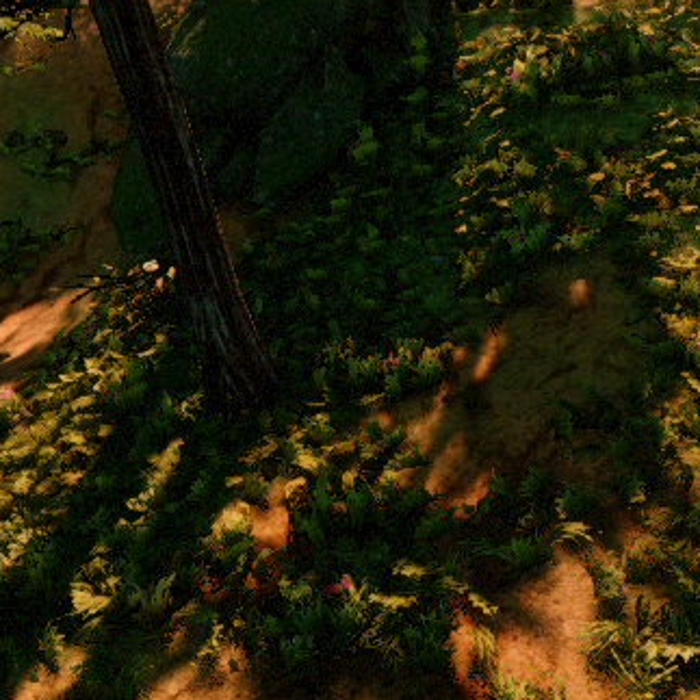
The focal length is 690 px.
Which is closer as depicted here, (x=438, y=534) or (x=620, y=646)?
(x=620, y=646)

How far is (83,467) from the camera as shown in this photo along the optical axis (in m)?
6.37

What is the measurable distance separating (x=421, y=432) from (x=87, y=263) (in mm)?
6251

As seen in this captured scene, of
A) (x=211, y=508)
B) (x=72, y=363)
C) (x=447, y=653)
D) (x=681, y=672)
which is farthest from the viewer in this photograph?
(x=72, y=363)

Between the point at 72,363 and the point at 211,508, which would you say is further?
the point at 72,363

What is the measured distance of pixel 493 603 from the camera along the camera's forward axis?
13.8 ft

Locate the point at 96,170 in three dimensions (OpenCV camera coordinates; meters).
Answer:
(-3.92, -2.83, 10.52)

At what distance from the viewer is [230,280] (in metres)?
6.08

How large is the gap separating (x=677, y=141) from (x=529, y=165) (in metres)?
1.45

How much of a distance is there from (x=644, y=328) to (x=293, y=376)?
3.21 meters

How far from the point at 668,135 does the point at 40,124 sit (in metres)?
9.20

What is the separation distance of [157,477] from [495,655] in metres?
3.07

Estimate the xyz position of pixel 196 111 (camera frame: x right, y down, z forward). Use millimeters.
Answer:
(-2203, -3454, 9589)

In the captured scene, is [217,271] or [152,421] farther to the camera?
[152,421]

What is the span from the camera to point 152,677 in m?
4.42

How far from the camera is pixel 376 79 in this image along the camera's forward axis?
8797 mm

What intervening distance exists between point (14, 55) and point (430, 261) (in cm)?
828

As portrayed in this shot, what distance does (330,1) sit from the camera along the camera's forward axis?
27.6 ft

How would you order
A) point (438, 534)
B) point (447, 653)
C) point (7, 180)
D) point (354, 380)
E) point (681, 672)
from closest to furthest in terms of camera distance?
point (681, 672) → point (447, 653) → point (438, 534) → point (354, 380) → point (7, 180)

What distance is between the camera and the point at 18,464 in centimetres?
653

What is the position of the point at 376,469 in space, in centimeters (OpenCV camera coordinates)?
(21, 87, 550)

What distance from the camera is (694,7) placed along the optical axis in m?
8.07

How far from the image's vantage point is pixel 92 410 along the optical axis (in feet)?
23.6
